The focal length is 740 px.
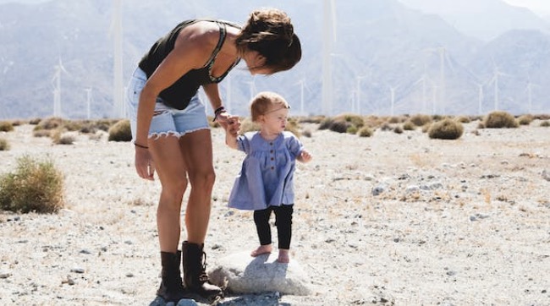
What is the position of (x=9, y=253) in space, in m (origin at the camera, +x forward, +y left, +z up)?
(6.18, 2.21, -0.83)

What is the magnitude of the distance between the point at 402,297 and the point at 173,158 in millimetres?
1793

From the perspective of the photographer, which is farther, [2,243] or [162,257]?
[2,243]

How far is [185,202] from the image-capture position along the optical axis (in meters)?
9.69

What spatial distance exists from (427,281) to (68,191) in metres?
6.61

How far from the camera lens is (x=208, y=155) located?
4754mm

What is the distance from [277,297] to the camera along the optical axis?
4781mm

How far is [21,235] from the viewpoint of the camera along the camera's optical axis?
7.05m

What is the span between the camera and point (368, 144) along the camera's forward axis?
21391mm

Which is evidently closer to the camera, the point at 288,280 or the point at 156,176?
the point at 288,280

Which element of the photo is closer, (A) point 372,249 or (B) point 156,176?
(A) point 372,249

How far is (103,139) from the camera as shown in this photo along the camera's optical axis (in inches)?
1007

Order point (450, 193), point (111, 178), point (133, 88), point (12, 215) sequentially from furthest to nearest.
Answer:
point (111, 178), point (450, 193), point (12, 215), point (133, 88)

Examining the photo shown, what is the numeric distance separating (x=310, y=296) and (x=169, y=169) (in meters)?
1.27

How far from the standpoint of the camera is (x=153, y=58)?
4.54m

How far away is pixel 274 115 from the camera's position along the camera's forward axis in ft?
16.4

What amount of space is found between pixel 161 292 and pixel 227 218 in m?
3.63

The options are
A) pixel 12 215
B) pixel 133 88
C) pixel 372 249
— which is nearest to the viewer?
pixel 133 88

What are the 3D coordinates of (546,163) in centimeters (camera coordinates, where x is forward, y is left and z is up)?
(1376, -502, -20)

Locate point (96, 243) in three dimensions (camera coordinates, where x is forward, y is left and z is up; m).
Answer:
(6.80, 1.64, -0.82)

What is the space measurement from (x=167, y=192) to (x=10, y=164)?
36.9 feet

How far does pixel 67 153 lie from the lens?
18.7 meters

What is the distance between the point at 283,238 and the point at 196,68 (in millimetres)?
1392
